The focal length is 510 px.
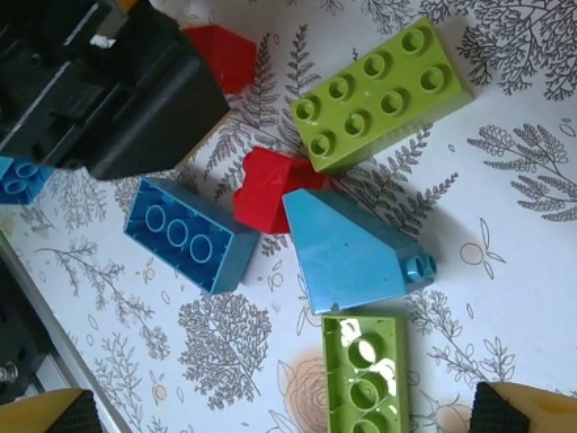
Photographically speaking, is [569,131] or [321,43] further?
[321,43]

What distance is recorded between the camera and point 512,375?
0.19 metres

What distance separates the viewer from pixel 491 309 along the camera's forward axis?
0.19m

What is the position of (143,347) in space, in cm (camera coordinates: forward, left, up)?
(28.3, 8.1, -7.3)

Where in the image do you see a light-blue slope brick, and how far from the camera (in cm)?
(350,248), 18.4 cm

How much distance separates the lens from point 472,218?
19.3cm

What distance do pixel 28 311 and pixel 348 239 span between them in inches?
9.84

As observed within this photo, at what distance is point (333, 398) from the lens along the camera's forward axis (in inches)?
8.26

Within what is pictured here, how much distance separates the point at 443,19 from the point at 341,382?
0.495 feet

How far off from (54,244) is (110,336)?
7.5 centimetres

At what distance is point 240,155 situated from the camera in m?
0.25

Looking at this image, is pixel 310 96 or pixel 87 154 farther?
pixel 310 96

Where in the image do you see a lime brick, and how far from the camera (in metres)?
(363,410), 0.202 metres

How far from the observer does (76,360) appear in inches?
12.38

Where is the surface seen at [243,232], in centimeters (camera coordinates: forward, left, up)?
(22.9, 2.0, -0.7)

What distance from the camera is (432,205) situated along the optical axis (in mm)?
201

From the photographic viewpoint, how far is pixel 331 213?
18.9 cm

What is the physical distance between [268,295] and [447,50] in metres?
0.13
